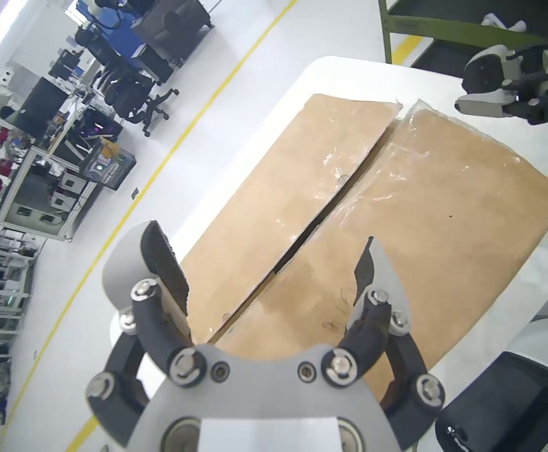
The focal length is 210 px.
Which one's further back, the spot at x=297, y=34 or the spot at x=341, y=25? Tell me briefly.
My answer is the spot at x=297, y=34.
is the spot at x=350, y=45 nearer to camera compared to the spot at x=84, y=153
yep
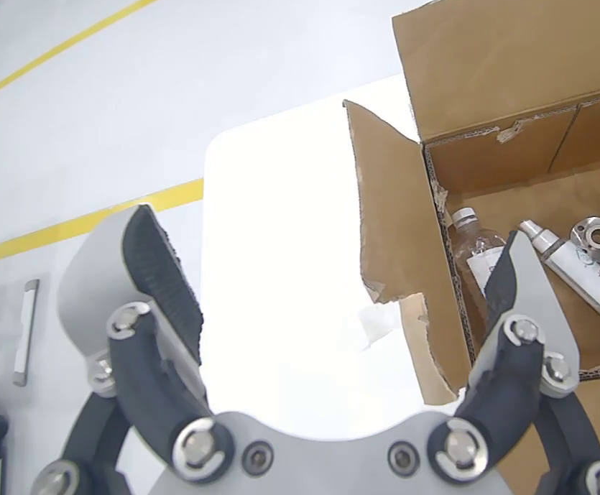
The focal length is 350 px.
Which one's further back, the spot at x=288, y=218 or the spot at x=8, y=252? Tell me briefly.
My answer is the spot at x=8, y=252.
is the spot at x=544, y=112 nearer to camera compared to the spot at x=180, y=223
yep
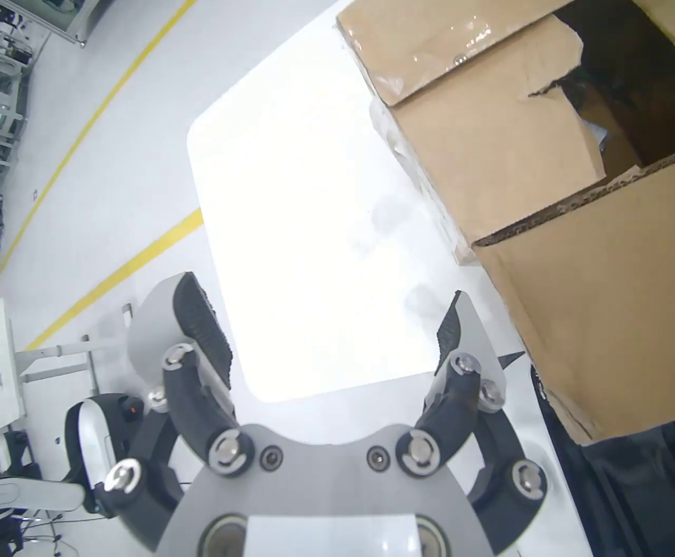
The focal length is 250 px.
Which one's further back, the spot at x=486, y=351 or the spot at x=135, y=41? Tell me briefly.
My answer is the spot at x=135, y=41.
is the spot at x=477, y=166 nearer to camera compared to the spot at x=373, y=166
yep
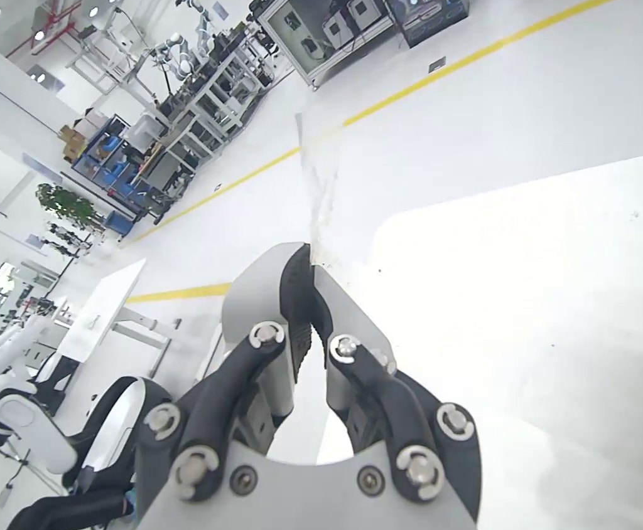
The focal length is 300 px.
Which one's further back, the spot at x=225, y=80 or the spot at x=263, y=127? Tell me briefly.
My answer is the spot at x=225, y=80.
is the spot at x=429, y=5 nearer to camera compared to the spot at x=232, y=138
yep
